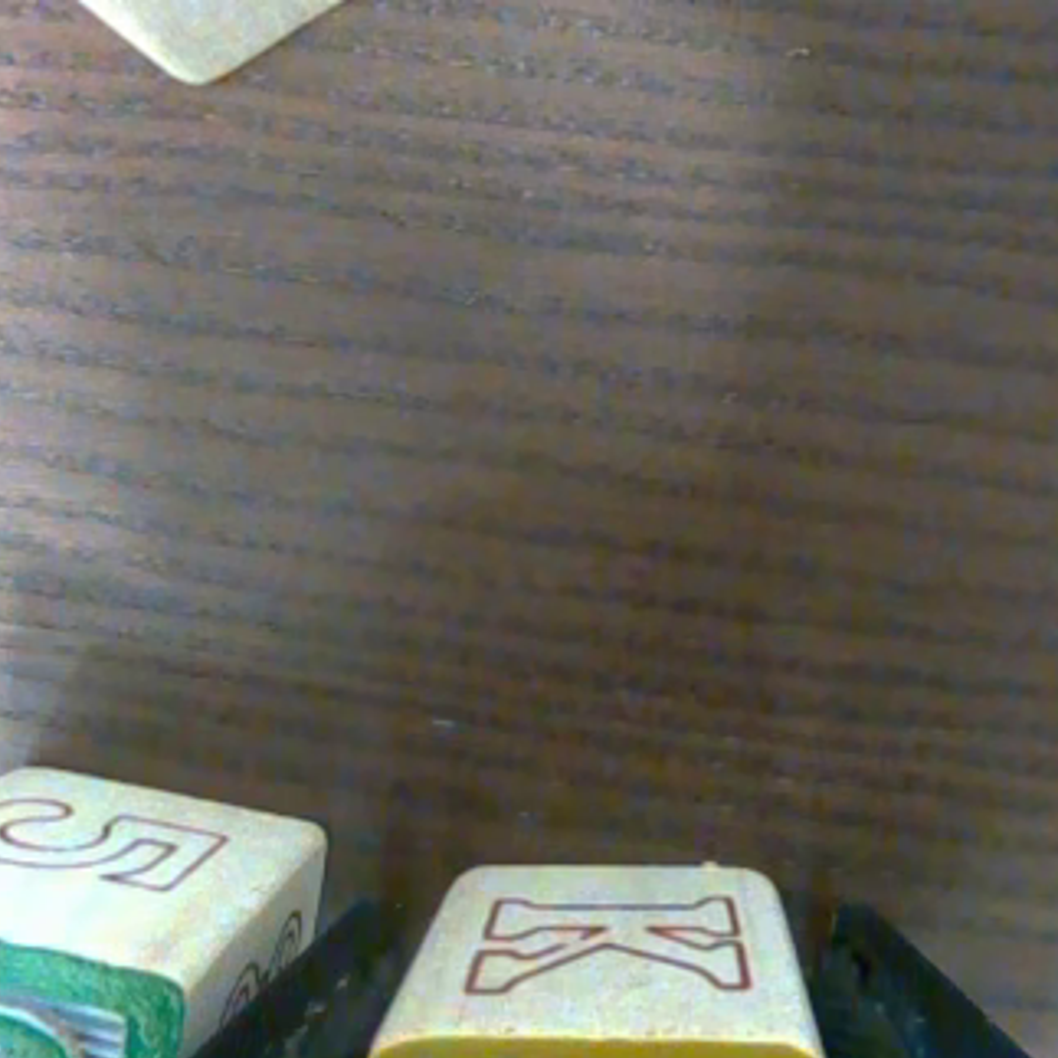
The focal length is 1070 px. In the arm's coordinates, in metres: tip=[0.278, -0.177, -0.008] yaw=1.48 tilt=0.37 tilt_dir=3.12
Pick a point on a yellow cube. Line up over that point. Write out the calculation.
Yellow cube: pixel (601, 1046)
Where the gripper would land: (586, 967)
Error right in the picture ≈ 0.001 m
Error up in the picture ≈ 0.007 m (measured parallel to the ground, though from here the point appears below the landing spot)
Picture right, in the arm's axes = (cos(yaw), sin(yaw)) = (cos(1.48), sin(1.48)) = (0.091, 0.996)
Picture up, in the arm's axes = (-sin(yaw), cos(yaw)) = (-0.996, 0.091)
Move = error right × picture right + error up × picture up = 0.001 × (0.091, 0.996) + 0.007 × (-0.996, 0.091) = (-0.007, 0.002) m
Goal = tip + move = (0.278, -0.177) + (-0.007, 0.002) = (0.271, -0.175) m
Distance to move = √((-0.007)² + 0.002²) = 0.007 m
Lined up before moving (within 0.02 m)? 0.007 < 0.02, so yes
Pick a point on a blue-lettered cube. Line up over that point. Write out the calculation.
Blue-lettered cube: pixel (11, 954)
Where the gripper would land: (586, 967)
Error right in the picture ≈ -0.037 m
Error up in the picture ≈ 0.013 m
Picture right, in the arm's axes = (cos(yaw), sin(yaw)) = (cos(1.48), sin(1.48)) = (0.091, 0.996)
Picture up, in the arm's axes = (-sin(yaw), cos(yaw)) = (-0.996, 0.091)
Move = error right × picture right + error up × picture up = -0.037 × (0.091, 0.996) + 0.013 × (-0.996, 0.091) = (-0.016, -0.036) m
Goal = tip + move = (0.278, -0.177) + (-0.016, -0.036) = (0.262, -0.213) m
Distance to move = √((-0.016)² + (-0.036)²) = 0.039 m
Lined up before moving (within 0.02 m)? 0.039 ≥ 0.02, so no
